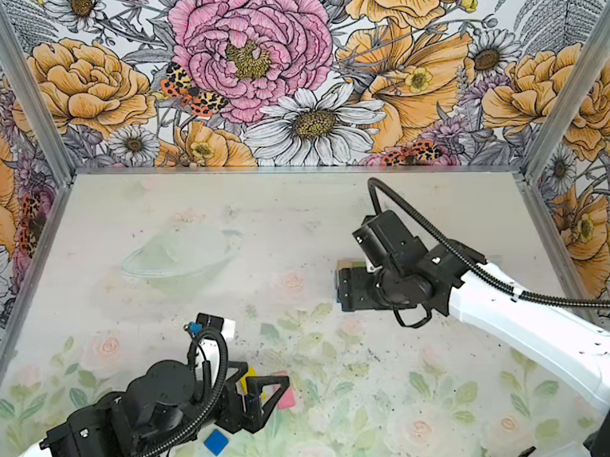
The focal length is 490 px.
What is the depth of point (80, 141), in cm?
120.9
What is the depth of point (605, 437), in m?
0.45
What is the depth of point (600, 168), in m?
1.02
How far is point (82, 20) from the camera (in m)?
0.97
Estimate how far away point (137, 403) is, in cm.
51.9
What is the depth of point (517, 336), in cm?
51.4
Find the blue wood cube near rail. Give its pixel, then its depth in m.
(216, 442), 0.821 m
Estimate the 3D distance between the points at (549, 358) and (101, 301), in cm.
84.7
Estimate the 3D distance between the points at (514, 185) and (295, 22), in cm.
67.7
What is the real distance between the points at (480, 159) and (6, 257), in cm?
113.8
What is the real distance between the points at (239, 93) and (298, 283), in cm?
44.7
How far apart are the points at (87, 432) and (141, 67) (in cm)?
76.9
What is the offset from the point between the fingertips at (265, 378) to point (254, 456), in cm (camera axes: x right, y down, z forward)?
-2.2, 16.3, 9.6
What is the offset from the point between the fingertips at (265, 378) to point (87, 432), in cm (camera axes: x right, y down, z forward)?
-19.3, 0.2, -17.3
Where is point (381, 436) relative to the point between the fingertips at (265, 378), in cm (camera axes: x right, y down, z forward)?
19.4, 13.8, 11.8
